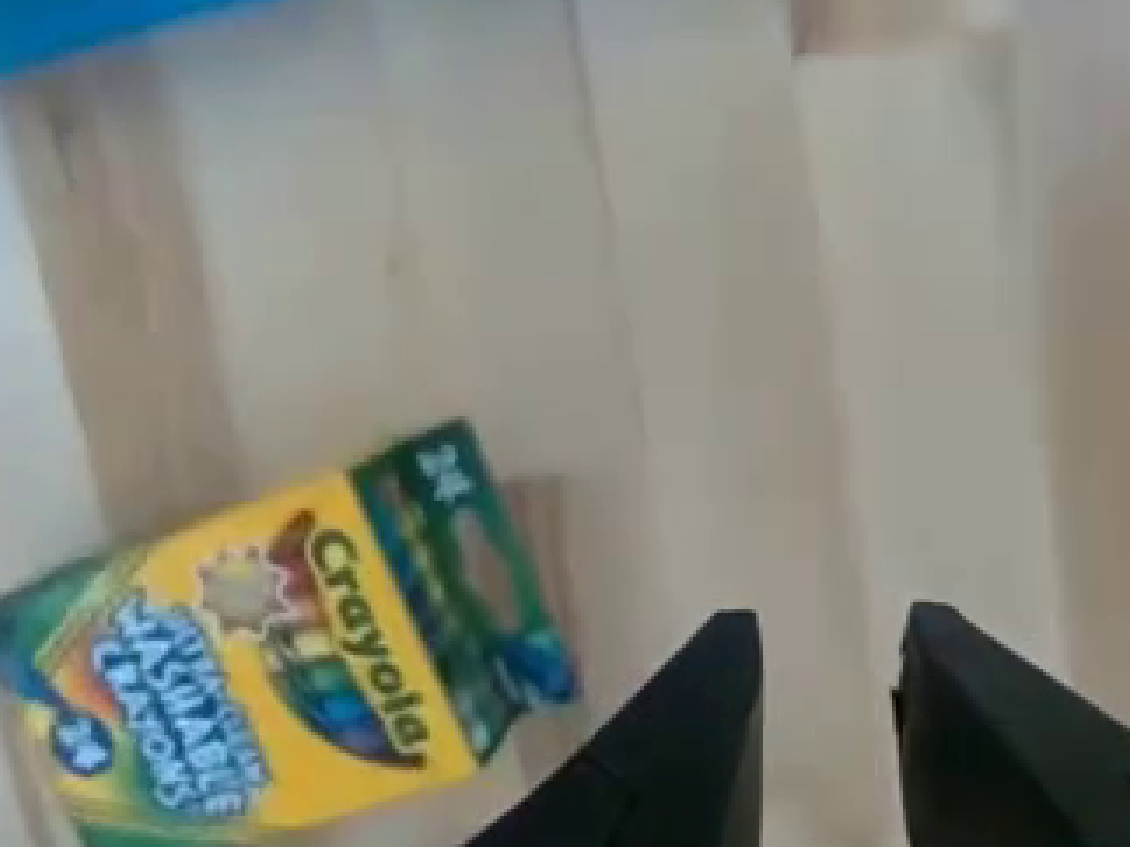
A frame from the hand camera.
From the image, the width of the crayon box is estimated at 0.073 m.
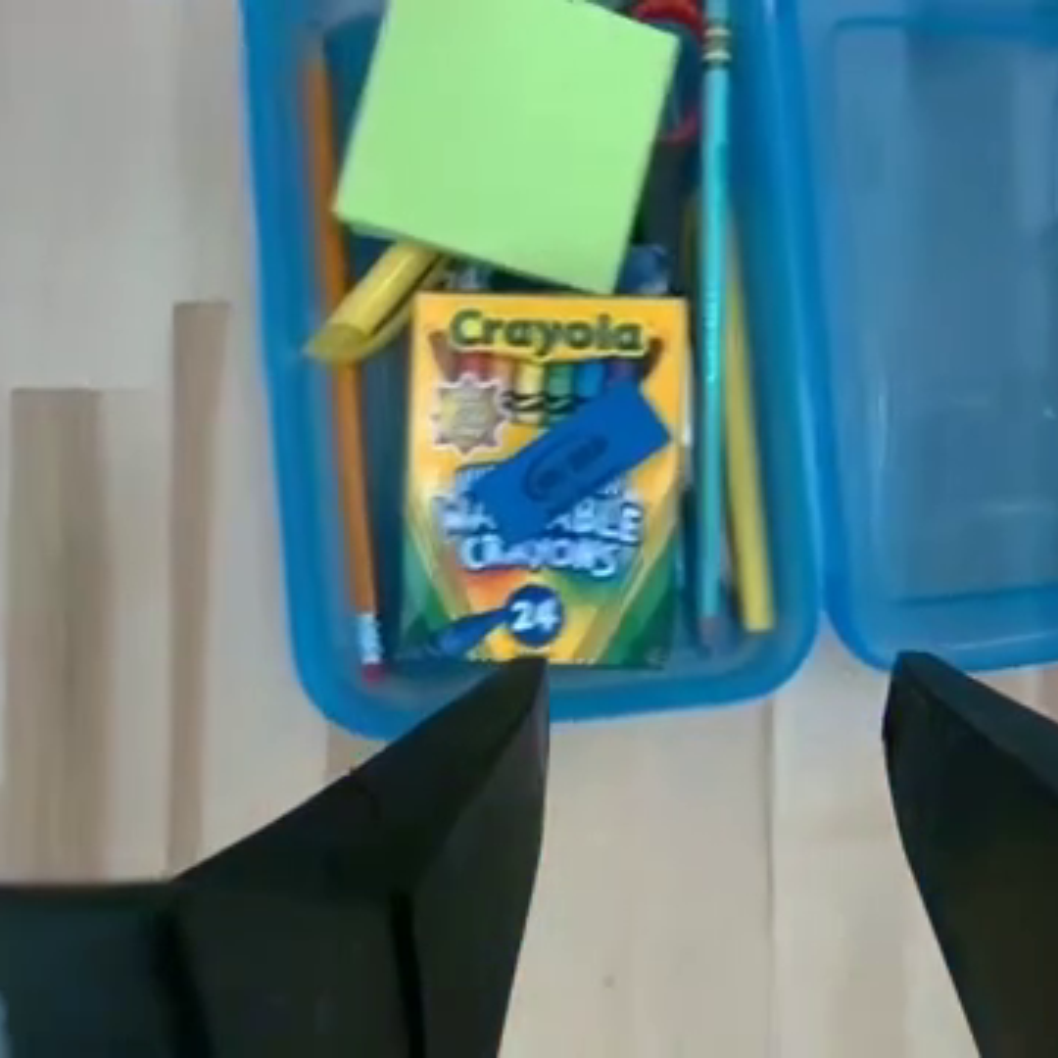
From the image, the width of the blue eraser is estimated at 0.019 m.
